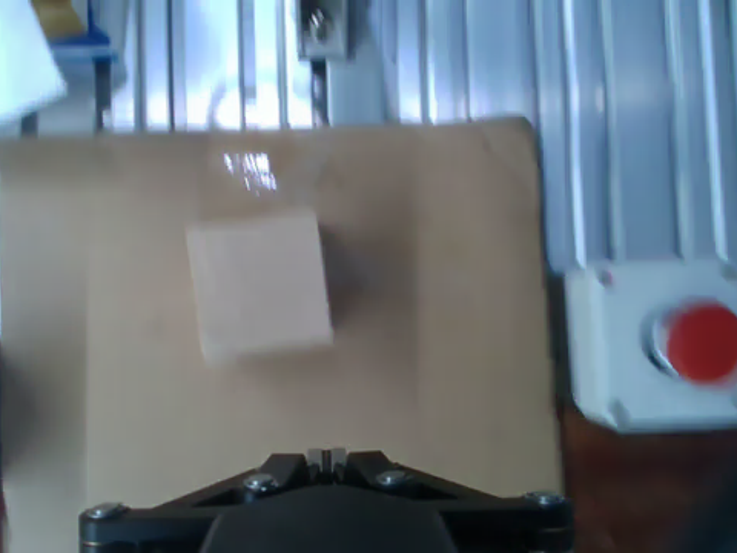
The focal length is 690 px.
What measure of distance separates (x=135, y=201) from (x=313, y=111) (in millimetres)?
108

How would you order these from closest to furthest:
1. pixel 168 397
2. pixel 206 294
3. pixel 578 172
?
pixel 206 294 → pixel 168 397 → pixel 578 172

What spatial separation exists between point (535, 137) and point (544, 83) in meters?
0.03

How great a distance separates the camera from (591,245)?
0.39m

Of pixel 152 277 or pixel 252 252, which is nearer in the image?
pixel 252 252

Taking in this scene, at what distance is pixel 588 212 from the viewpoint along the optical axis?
0.39 meters

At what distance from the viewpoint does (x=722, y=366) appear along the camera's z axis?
0.972 feet

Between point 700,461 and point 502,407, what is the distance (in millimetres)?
113

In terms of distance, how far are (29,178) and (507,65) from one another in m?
0.27

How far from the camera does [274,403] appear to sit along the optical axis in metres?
0.37

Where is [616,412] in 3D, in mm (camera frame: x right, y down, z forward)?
(111, 61, 318)

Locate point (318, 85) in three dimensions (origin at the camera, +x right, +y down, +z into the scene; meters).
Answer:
(-0.028, -0.105, 0.381)

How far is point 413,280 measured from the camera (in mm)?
373

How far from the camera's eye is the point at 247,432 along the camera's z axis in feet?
1.20

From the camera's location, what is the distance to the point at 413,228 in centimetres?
37.4

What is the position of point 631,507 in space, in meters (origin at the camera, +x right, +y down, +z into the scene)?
(0.142, 0.125, 0.383)

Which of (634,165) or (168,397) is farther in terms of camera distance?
(634,165)

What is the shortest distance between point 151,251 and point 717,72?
329 mm

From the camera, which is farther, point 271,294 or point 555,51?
point 555,51

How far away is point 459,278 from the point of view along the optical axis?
0.38 meters

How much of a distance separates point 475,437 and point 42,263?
0.25 metres

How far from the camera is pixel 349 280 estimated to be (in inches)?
14.58

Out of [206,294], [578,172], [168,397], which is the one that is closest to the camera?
[206,294]
